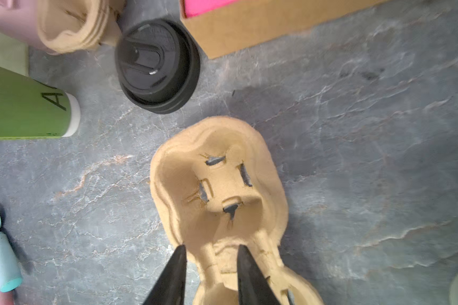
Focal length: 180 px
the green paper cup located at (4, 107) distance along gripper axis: 5 in
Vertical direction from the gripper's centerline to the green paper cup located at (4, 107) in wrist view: up
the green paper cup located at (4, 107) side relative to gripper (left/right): left
